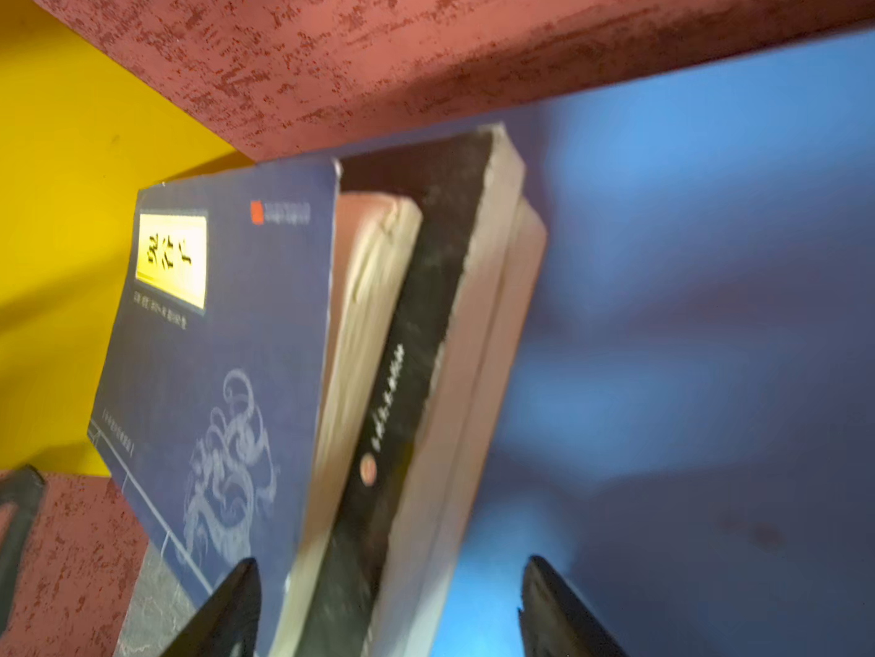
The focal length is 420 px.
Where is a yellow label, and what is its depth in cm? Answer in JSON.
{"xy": [170, 264], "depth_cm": 17.9}
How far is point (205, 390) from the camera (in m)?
0.146
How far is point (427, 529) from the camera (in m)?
0.108
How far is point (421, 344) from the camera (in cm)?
10.6
